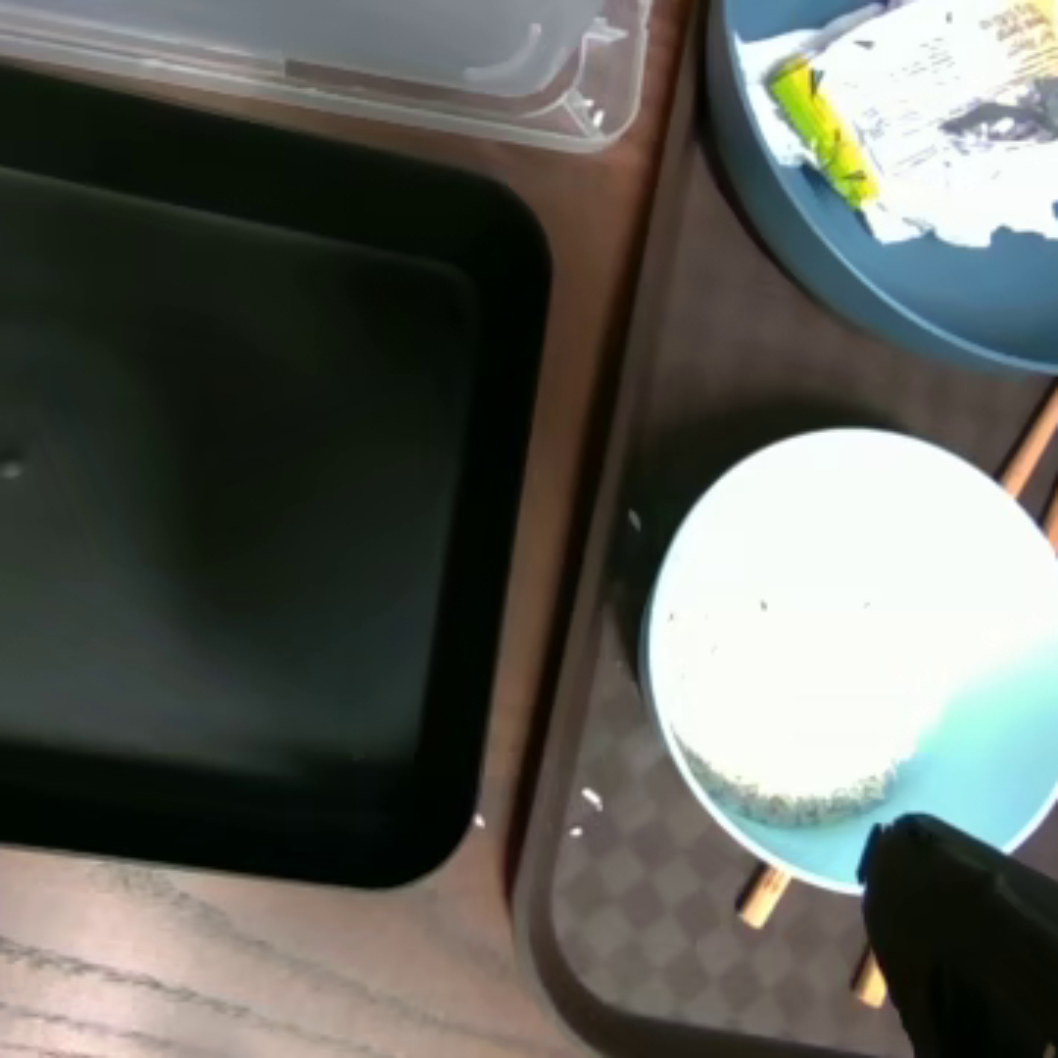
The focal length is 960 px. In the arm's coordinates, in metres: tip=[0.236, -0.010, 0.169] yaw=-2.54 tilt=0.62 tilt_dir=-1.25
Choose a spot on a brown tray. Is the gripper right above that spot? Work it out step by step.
Brown tray: pixel (750, 368)
Spot straight below the gripper: (294, 733)
Error right in the image ~ 0.142 m
Error up in the image ~ 0.116 m
Image right, in the arm's axes = (cos(yaw), sin(yaw)) = (cos(-2.54), sin(-2.54)) = (-0.824, -0.566)
Image up, in the arm's axes = (-sin(yaw), cos(yaw)) = (0.566, -0.824)
Move = error right * image right + error up * image up = 0.142 * (-0.824, -0.566) + 0.116 * (0.566, -0.824) = (-0.051, -0.176) m
New position = tip + move = (0.236, -0.010) + (-0.051, -0.176) = (0.185, -0.186) m
Length of the move = sqrt((-0.051)**2 + (-0.176)**2) = 0.183 m
Lined up (within 0.02 m)? 0.183 >= 0.02, so no
